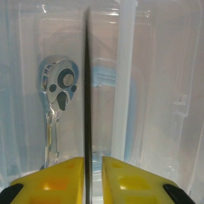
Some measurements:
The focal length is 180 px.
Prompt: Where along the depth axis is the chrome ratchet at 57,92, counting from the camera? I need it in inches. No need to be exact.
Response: The camera is 4 inches from the chrome ratchet at 57,92.

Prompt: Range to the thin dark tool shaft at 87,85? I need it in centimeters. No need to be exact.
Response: The depth is 20 centimeters.

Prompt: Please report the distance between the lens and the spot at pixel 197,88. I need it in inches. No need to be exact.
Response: About 9 inches.

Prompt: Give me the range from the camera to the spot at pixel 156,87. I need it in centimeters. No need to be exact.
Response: Its depth is about 22 centimeters.

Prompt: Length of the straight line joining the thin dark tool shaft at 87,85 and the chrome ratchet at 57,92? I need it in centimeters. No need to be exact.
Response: I'd say 9 centimeters.

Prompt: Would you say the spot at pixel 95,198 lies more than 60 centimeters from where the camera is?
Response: nope

